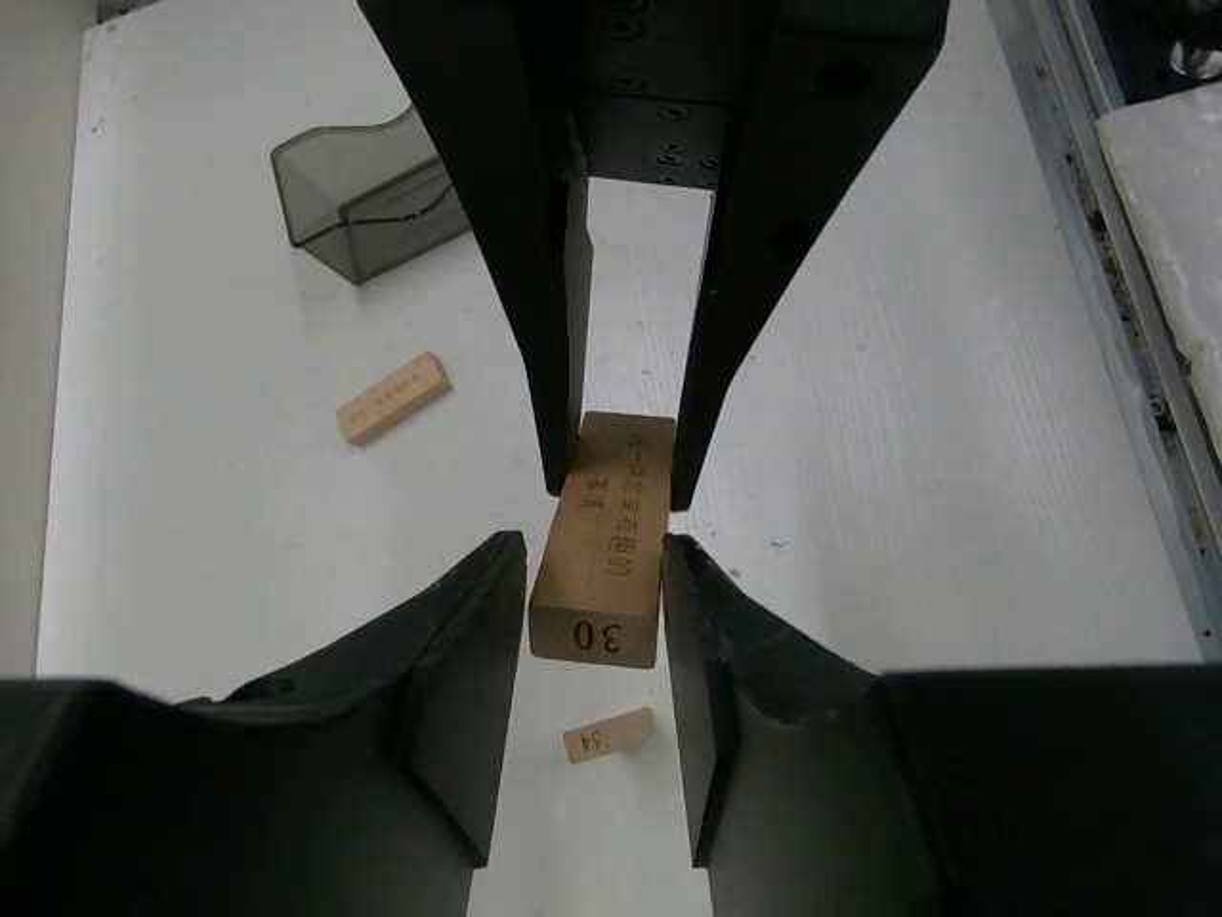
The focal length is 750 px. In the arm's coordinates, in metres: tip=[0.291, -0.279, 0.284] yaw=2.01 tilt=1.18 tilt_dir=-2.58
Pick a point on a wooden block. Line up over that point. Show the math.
Wooden block: pixel (600, 572)
Where the gripper would land: (587, 550)
Offset right in the image ~ 0.002 m
Offset up in the image ~ -0.004 m
Image right, in the arm's axes = (cos(yaw), sin(yaw)) = (cos(2.01), sin(2.01)) = (-0.425, 0.905)
Image up, in the arm's axes = (-sin(yaw), cos(yaw)) = (-0.905, -0.425)
Move = offset right * image right + offset up * image up = 0.002 * (-0.425, 0.905) + (-0.004) * (-0.905, -0.425) = (0.003, 0.004) m
New position = tip + move = (0.291, -0.279) + (0.003, 0.004) = (0.294, -0.275) m
Length of the move = sqrt(0.003**2 + 0.004**2) = 0.005 m
Lined up before moving (within 0.02 m)? 0.005 < 0.02, so yes
